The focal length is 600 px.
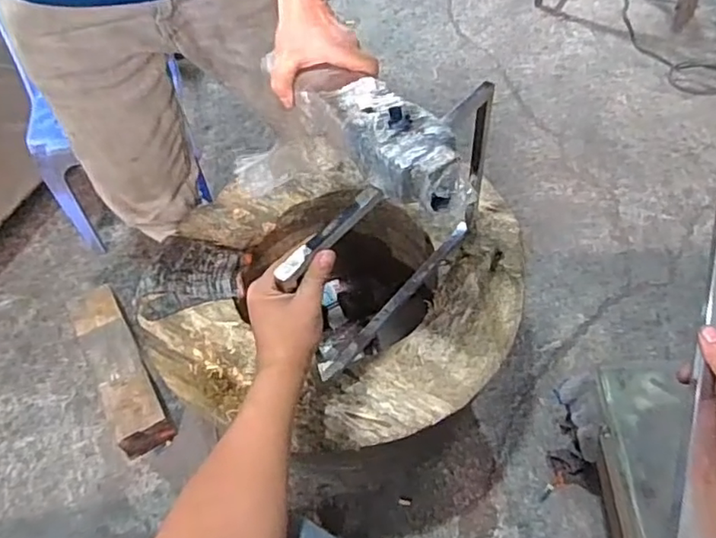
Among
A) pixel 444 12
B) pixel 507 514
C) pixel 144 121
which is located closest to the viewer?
pixel 144 121

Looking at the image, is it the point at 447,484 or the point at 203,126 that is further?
the point at 203,126

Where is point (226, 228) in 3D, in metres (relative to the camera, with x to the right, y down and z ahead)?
(-0.208, -0.065, 0.957)

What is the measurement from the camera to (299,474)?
108.3cm

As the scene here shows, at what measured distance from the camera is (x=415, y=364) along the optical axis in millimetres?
783

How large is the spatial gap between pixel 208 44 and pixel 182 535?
704mm

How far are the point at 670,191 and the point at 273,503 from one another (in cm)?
130.3

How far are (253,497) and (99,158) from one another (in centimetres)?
65.5

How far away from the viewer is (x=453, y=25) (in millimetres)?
1906

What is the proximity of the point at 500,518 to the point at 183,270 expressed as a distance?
0.66m

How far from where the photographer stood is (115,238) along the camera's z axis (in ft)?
4.78

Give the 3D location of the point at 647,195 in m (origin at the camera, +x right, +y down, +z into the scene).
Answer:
(0.699, -0.177, 1.405)

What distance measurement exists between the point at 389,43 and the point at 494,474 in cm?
137.9

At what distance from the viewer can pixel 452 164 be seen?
1.802 feet

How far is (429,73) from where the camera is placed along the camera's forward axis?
177.6 cm

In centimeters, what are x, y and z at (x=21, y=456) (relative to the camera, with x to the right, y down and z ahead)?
(-63.4, 35.4, 115.9)

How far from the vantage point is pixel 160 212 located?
3.283 feet

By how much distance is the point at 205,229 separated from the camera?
3.132ft

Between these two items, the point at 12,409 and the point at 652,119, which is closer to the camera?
the point at 12,409

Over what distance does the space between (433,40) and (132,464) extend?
1466mm

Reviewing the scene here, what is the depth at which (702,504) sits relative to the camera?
39.5 centimetres

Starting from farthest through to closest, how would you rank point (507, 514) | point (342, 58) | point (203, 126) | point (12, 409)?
point (203, 126) → point (12, 409) → point (507, 514) → point (342, 58)

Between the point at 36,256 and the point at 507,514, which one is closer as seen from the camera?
the point at 507,514
